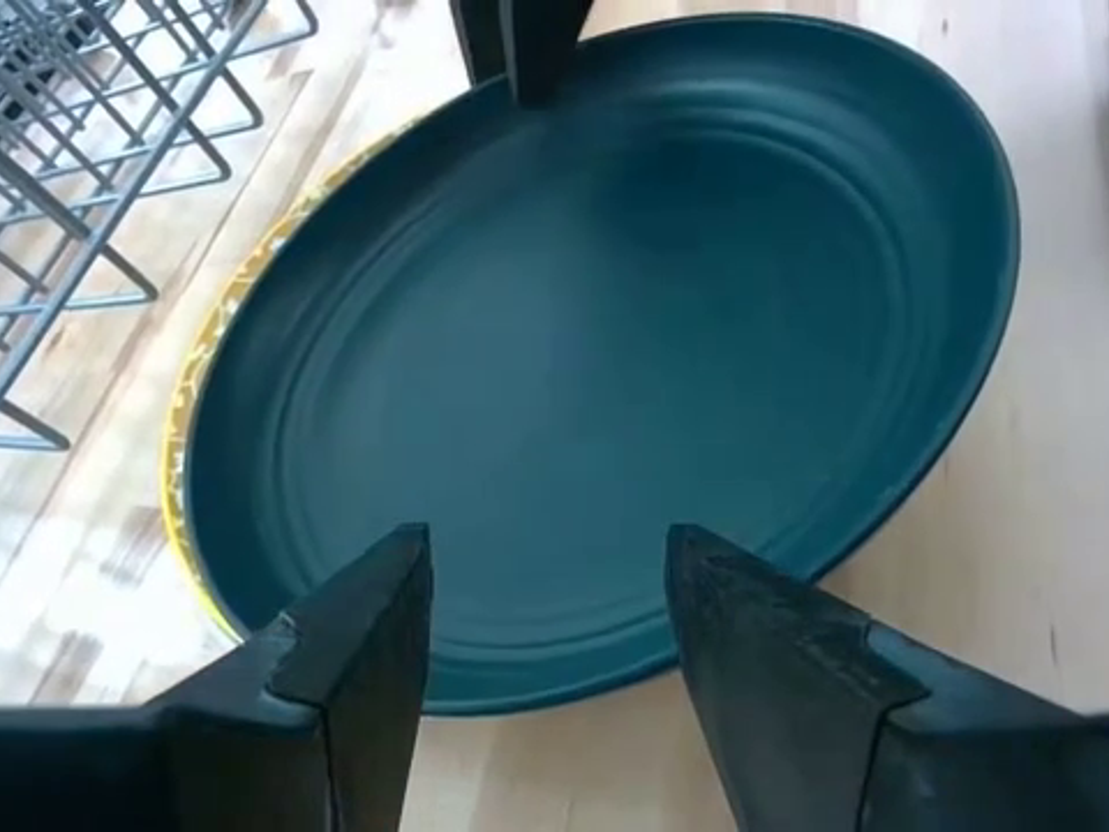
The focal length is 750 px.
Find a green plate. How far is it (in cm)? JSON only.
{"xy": [622, 322], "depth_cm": 20.3}
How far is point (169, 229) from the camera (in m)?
0.41
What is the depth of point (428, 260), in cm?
23.8
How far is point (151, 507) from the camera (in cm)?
28.9
